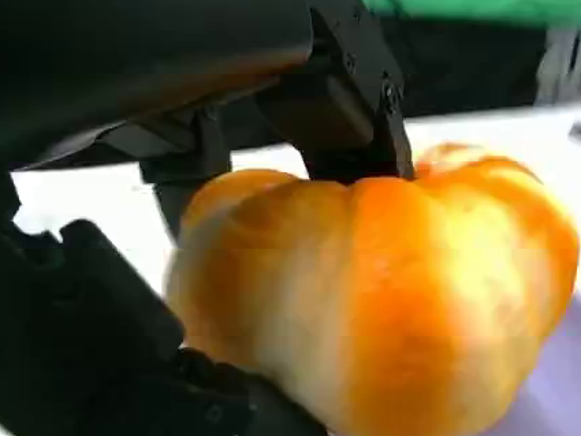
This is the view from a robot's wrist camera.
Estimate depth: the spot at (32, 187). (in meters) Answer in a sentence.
The camera sees the spot at (32, 187) at a depth of 0.432 m.
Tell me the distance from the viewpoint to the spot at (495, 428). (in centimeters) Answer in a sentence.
Relative to the camera, the spot at (495, 428) sits at a depth of 20.0 cm.
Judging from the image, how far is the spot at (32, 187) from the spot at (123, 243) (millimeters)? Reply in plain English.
Straight-line distance, the spot at (32, 187) to the spot at (123, 243): 135 mm.
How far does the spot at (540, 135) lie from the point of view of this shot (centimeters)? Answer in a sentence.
The estimated depth of the spot at (540, 135) from the camera is 49.6 cm.
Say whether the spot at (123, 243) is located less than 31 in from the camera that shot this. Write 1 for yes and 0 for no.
1
